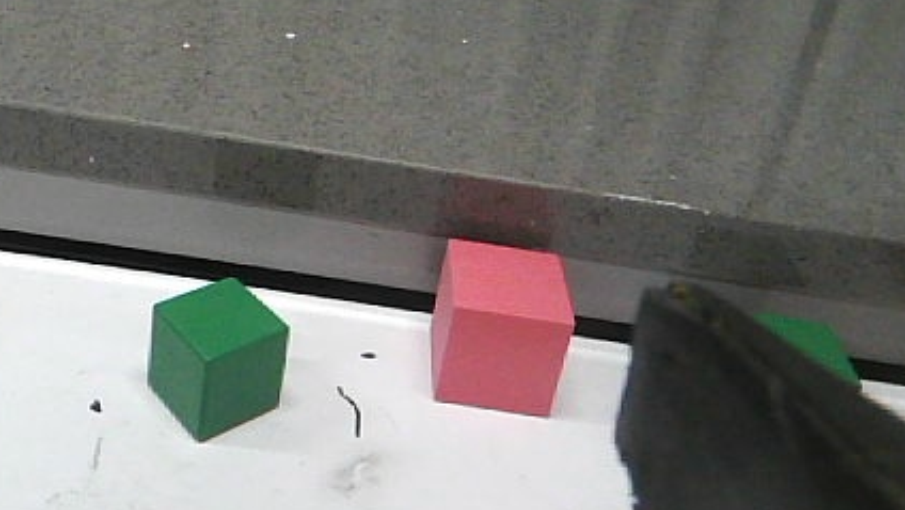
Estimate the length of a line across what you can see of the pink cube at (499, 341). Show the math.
Actual size ≈ 8.0 cm
Edges: (489, 406), (514, 250)
Size in pixels = √((514 − 489)² + (406 − 250)²) = 158 px
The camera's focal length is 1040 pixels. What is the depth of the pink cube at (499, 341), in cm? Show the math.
Distance from the camera = focal length × actual size ÷ size in pixels = 1040 × 8.0 ÷ 158 = 52.7 cm
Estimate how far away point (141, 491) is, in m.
0.46
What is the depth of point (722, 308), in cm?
9.2
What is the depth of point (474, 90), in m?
0.65
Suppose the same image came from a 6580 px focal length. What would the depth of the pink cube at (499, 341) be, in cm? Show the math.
Distance from the camera = focal length × actual size ÷ size in pixels = 6580 × 8.0 ÷ 158 = 333.2 cm
